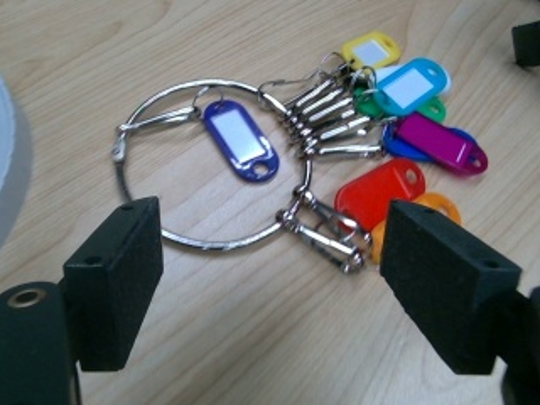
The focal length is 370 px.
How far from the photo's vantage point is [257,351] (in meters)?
0.126

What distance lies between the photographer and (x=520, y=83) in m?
0.217

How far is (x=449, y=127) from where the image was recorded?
0.630 ft

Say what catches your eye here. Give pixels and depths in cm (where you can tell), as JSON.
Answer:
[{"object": "key ring", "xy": [213, 166]}, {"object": "red tag", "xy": [380, 193], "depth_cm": 15.6}, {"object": "tags", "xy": [409, 127], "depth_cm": 17.8}]

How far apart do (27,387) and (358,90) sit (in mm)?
175

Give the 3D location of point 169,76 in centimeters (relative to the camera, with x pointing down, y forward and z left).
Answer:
(-6.4, 18.3, 5.1)

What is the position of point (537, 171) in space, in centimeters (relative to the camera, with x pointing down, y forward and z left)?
(-1.5, 18.6, -12.8)

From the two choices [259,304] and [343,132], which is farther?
[343,132]

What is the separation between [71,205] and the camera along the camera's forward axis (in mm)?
141

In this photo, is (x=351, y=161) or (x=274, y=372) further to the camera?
(x=351, y=161)

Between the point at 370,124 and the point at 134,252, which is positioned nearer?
the point at 134,252

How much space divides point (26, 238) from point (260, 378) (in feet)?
0.330

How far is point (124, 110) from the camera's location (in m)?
0.168

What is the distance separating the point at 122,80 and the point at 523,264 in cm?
19.9

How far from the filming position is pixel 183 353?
12.1 cm

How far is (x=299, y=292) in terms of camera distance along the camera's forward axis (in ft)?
0.454

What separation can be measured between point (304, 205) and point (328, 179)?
1.8 cm

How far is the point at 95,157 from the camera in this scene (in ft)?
0.503
